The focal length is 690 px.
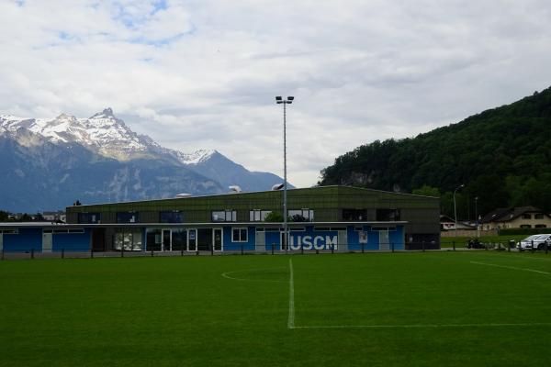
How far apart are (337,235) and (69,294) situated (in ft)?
173

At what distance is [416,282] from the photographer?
947 inches

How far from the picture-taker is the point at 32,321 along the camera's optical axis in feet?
48.5

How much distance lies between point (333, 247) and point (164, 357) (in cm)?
6019

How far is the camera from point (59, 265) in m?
42.3

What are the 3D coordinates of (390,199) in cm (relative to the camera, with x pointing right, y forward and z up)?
(1284, 7700, -179)

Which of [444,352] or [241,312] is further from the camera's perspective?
[241,312]

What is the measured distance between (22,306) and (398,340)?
1047 cm

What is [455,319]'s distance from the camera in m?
14.0

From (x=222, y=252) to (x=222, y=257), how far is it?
857cm

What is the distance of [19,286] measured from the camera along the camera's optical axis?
80.9 feet

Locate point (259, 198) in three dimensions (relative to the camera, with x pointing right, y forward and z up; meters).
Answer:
(-1.80, 77.31, -1.69)

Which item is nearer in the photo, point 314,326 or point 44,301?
point 314,326

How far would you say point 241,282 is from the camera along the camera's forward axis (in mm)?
25484

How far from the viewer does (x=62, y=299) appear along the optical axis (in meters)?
19.5

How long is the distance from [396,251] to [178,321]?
52109mm

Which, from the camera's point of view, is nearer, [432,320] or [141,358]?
[141,358]

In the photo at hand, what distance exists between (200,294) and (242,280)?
6063mm

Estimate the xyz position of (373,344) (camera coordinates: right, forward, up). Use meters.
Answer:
(1.61, 11.39, -2.66)

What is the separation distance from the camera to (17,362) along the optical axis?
10375 mm

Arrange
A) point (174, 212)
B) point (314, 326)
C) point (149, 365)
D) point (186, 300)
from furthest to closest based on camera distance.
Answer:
point (174, 212)
point (186, 300)
point (314, 326)
point (149, 365)

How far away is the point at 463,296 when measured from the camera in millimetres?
18562

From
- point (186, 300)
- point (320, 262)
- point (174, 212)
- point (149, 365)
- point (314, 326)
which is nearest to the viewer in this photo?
point (149, 365)
